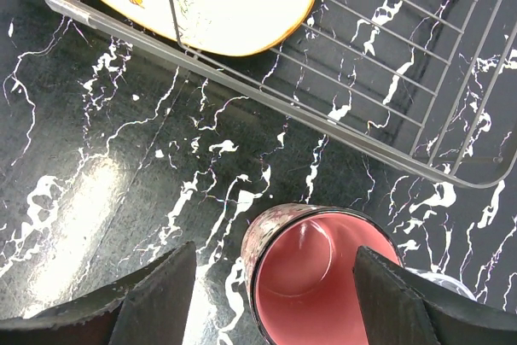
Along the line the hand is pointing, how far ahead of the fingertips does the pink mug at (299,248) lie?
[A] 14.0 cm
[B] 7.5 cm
[B]

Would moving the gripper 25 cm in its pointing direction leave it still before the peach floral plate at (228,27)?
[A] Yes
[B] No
[B]

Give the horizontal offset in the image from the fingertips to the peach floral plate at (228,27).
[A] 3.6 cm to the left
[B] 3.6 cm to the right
[A]

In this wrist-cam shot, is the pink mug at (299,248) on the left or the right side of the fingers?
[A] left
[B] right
[B]

